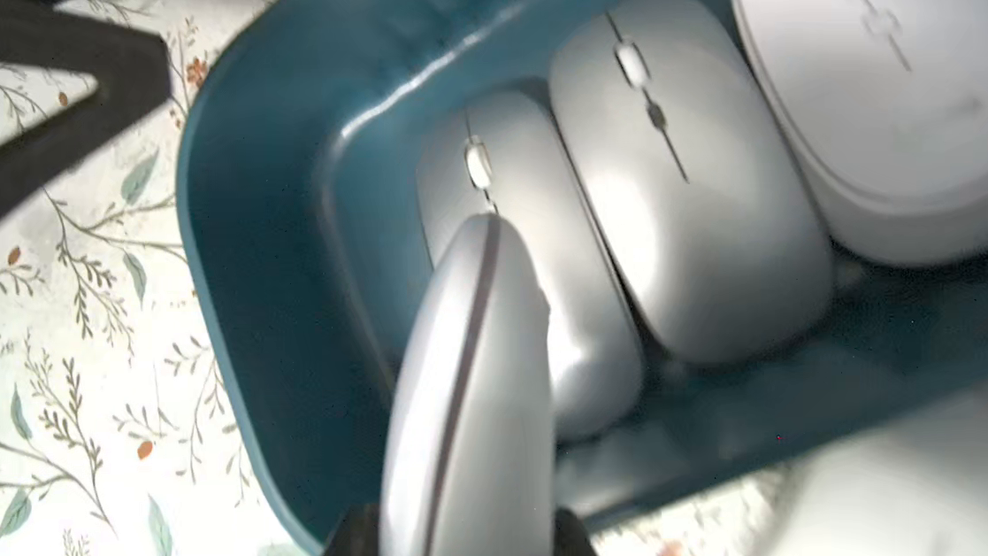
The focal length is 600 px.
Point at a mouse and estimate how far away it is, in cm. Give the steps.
Position in the image: (671, 136)
Edges: (609, 9), (768, 350)
Apparent span = sqrt((768 - 609)**2 + (350 - 9)**2) = 376 px
Actual span ~ 10.7 cm
Depth = focal length * actual span / apparent span = 600 * 10.7 / 376 = 17.1 cm
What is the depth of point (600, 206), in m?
0.182
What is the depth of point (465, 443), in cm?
7.6
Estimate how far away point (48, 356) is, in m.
0.297
